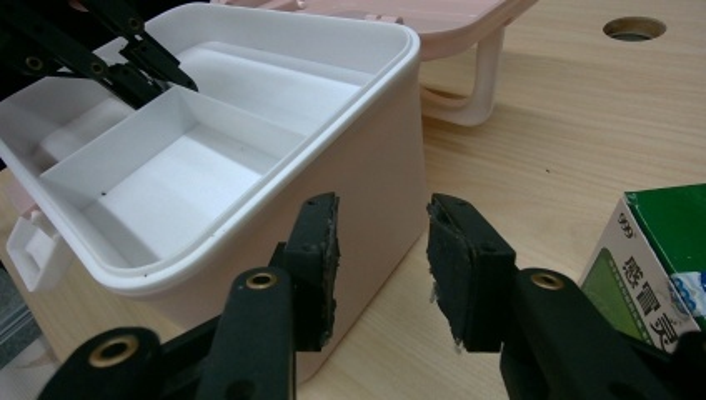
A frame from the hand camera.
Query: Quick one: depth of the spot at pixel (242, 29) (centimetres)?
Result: 23.9
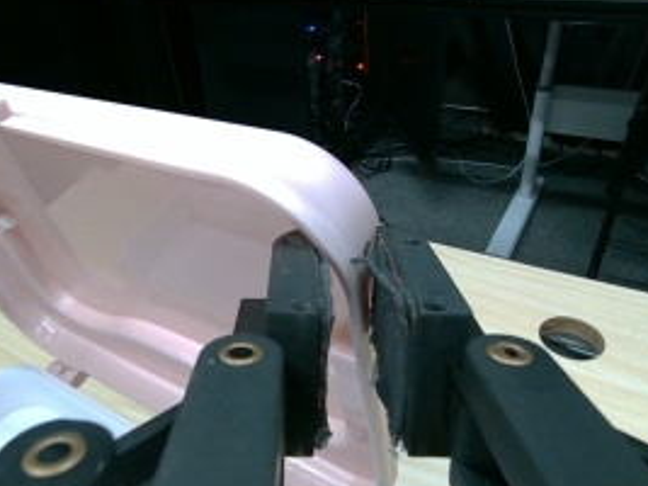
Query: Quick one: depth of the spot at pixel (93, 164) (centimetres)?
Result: 17.0
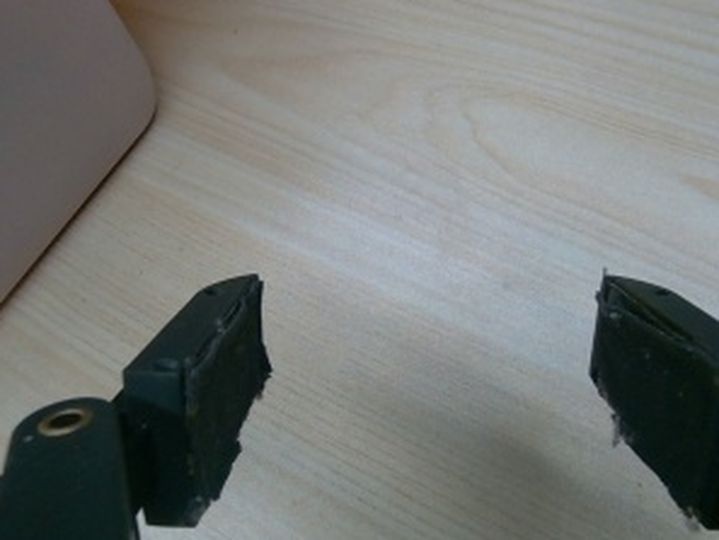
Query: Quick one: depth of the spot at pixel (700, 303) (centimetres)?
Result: 13.2
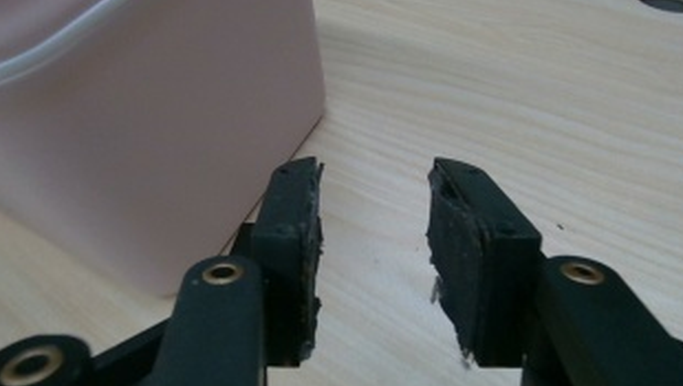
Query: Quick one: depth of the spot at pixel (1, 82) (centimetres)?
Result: 12.3
